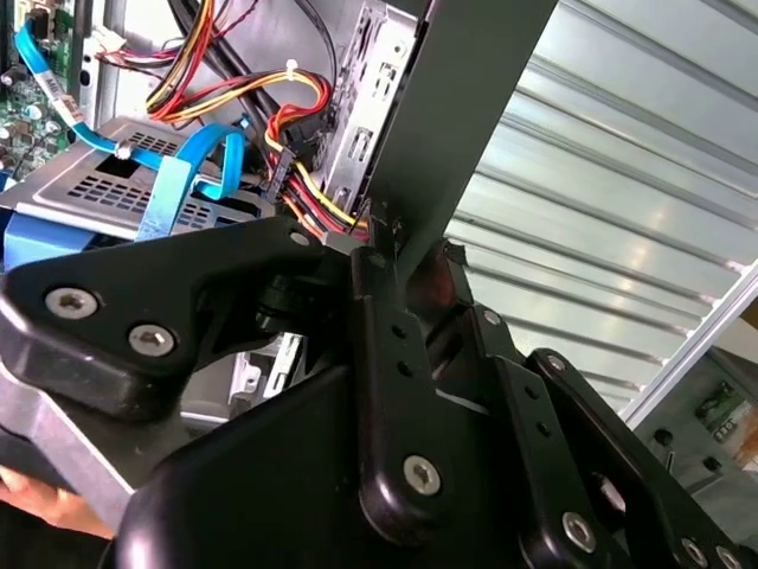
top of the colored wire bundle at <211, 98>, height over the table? The top of the colored wire bundle at <211, 98> is 70 mm above the table.
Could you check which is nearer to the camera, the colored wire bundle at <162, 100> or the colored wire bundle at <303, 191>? Of the colored wire bundle at <303, 191> and the colored wire bundle at <162, 100>, the one nearer the lens is the colored wire bundle at <303, 191>.
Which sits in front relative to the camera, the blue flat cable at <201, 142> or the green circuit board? Of the blue flat cable at <201, 142> and the green circuit board, the shallower in depth is the blue flat cable.
